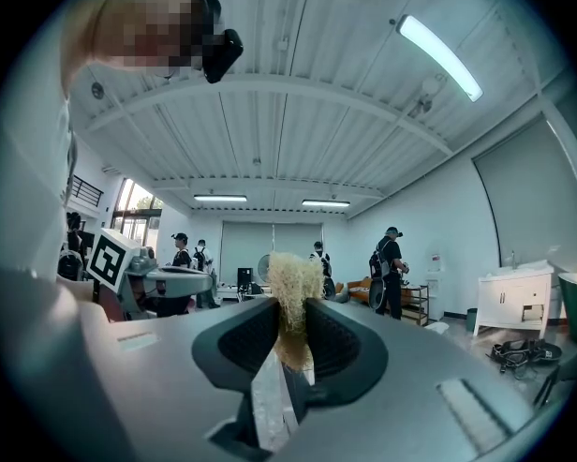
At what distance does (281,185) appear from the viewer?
8.515ft

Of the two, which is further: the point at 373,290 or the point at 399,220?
the point at 399,220

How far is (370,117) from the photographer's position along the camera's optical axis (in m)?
1.212

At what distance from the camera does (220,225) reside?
161.57 inches

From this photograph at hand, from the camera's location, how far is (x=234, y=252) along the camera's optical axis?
160.52 inches

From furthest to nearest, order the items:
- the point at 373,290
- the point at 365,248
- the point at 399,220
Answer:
the point at 365,248, the point at 399,220, the point at 373,290

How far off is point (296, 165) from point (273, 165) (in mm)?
376

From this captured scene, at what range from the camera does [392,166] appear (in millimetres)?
1999

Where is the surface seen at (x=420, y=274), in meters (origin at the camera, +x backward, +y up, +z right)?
(-1.944, -0.813, 2.409)

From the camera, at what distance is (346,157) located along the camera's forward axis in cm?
197.0

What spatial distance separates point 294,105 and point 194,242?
4.364m

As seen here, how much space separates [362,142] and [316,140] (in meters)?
0.674

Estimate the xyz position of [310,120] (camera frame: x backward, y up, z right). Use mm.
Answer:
(-1368, 1286, 247)

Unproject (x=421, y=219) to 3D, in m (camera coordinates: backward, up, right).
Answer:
(-1.985, 0.195, 2.458)

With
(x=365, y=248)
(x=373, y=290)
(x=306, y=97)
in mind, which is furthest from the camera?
(x=365, y=248)

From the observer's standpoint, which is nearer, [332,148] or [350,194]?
[332,148]

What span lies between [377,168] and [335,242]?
8.673 feet

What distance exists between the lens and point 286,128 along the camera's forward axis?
1.501 meters

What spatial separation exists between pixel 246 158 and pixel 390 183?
2.897 meters

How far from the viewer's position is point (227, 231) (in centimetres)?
417.5

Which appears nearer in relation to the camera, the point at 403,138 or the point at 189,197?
the point at 403,138

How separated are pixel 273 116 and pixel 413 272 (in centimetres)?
339.8

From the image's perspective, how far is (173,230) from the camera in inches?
152.24
